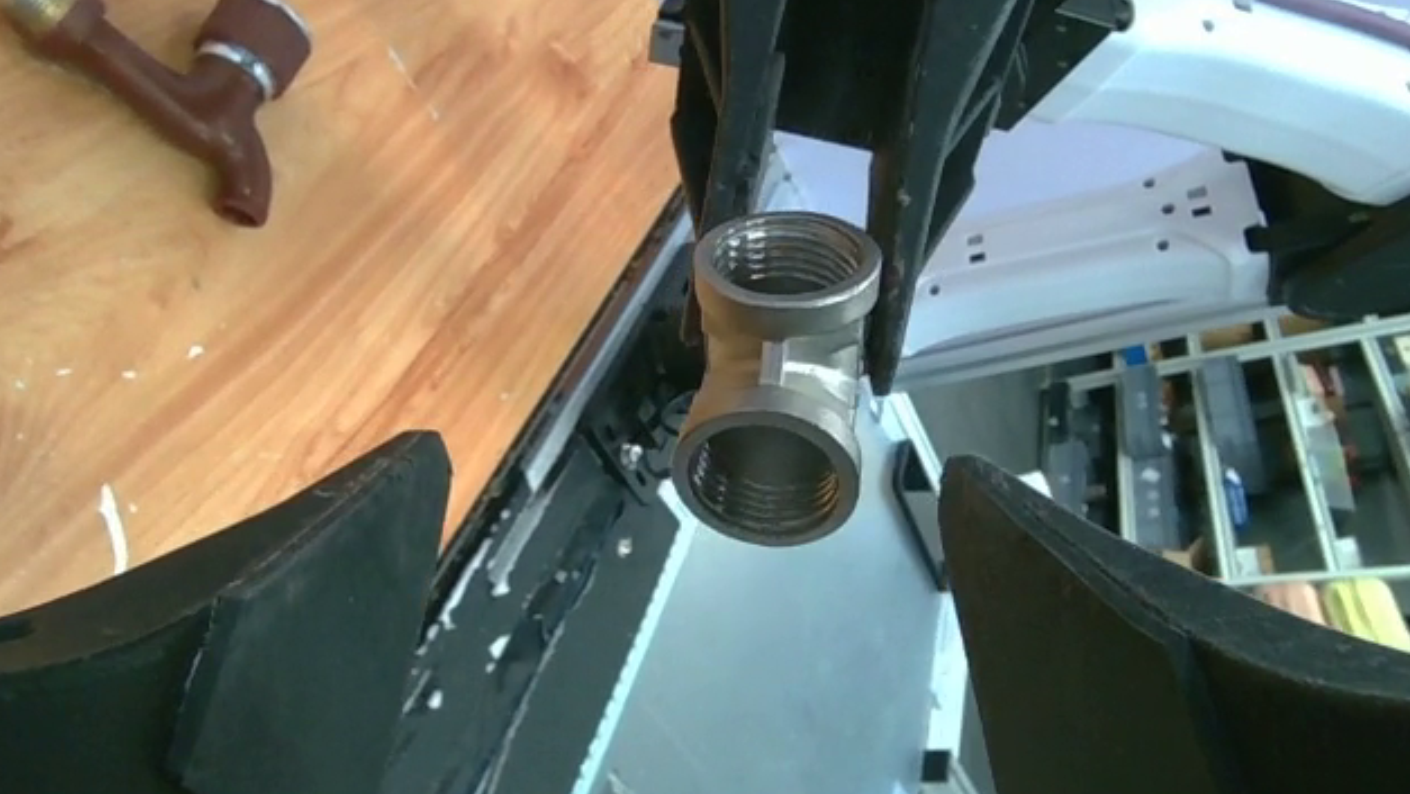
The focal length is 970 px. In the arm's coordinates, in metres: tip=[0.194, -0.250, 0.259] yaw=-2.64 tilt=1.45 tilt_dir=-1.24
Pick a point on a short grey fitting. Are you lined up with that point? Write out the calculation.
Short grey fitting: at (765, 322)
Spot straight below the gripper: (689, 454)
Offset right in the picture ≈ -0.016 m (measured parallel to the ground, though from here the point appears right of the landing spot)
Offset up in the picture ≈ 0.009 m
Picture right, in the arm's axes = (cos(yaw), sin(yaw)) = (cos(-2.64), sin(-2.64)) = (-0.877, -0.481)
Picture up, in the arm's axes = (-sin(yaw), cos(yaw)) = (0.481, -0.877)
Move = offset right × picture right + offset up × picture up = -0.016 × (-0.877, -0.481) + 0.009 × (0.481, -0.877) = (0.018, 0.000) m
Target = tip + move = (0.194, -0.250) + (0.018, 0.000) = (0.212, -0.250) m
Distance to move = √(0.018² + 0.000²) = 0.018 m
Lined up (within 0.02 m)? 0.018 < 0.02, so yes
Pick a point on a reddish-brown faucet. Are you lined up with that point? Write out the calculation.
Reddish-brown faucet: at (196, 104)
Spot straight below the gripper: (689, 454)
Offset right in the picture ≈ 0.004 m
Offset up in the picture ≈ 0.182 m
Picture right, in the arm's axes = (cos(yaw), sin(yaw)) = (cos(-2.64), sin(-2.64)) = (-0.877, -0.481)
Picture up, in the arm's axes = (-sin(yaw), cos(yaw)) = (0.481, -0.877)
Move = offset right × picture right + offset up × picture up = 0.004 × (-0.877, -0.481) + 0.182 × (0.481, -0.877) = (0.084, -0.162) m
Target = tip + move = (0.194, -0.250) + (0.084, -0.162) = (0.278, -0.412) m
Distance to move = √(0.084² + (-0.162)²) = 0.182 m
Lined up (within 0.02 m)? 0.182 ≥ 0.02, so no
